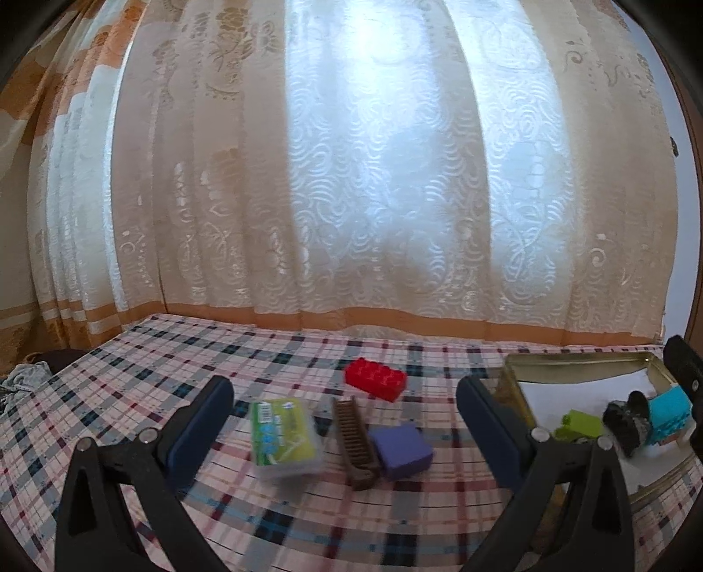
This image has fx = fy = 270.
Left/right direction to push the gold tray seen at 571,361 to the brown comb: left.
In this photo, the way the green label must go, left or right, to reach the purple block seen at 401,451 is right.
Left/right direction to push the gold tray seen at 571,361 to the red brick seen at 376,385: left.
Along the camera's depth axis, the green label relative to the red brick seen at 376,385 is closer.
